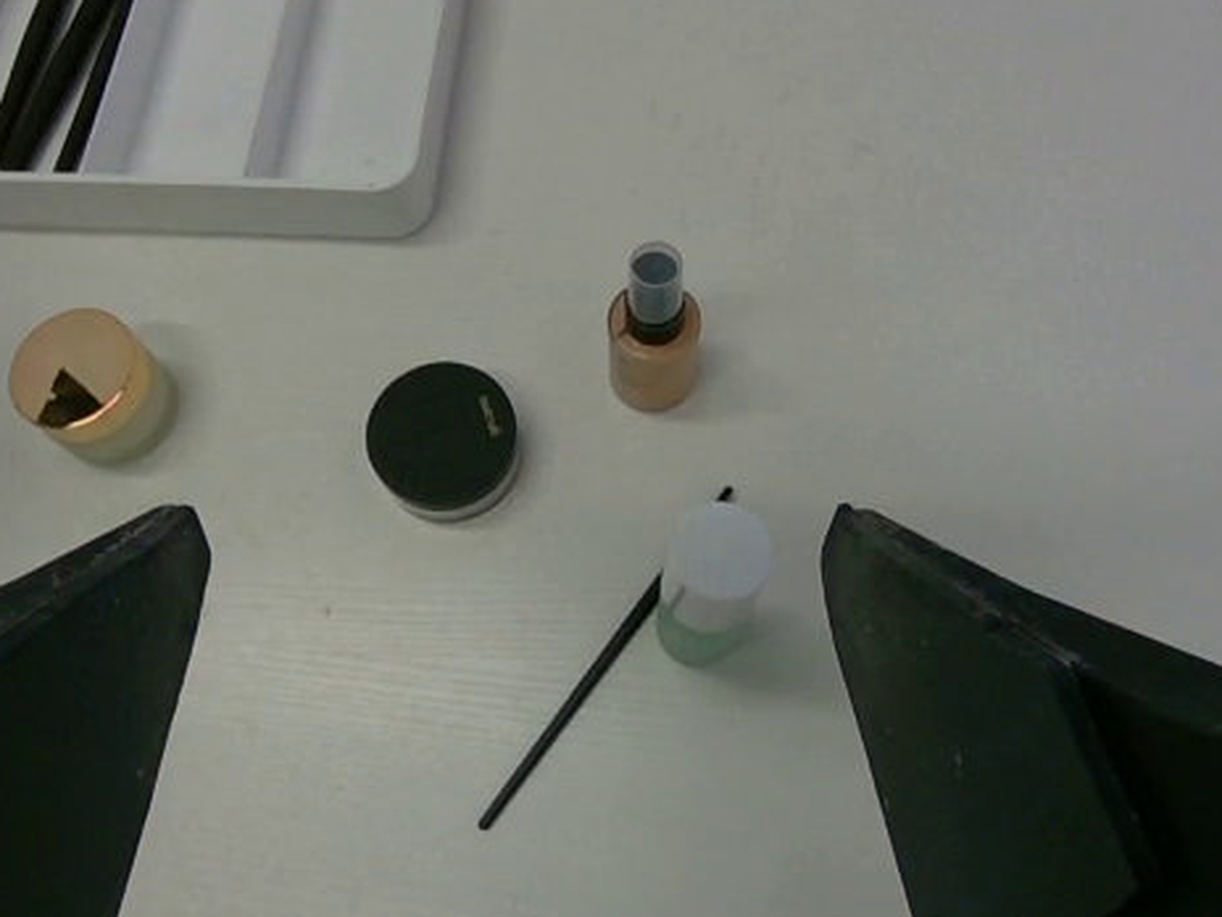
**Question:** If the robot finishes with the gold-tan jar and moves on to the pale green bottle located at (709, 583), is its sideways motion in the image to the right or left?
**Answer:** right

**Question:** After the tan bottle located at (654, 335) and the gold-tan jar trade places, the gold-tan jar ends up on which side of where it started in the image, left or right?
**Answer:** right

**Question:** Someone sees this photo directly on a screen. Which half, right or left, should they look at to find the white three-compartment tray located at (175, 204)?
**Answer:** left

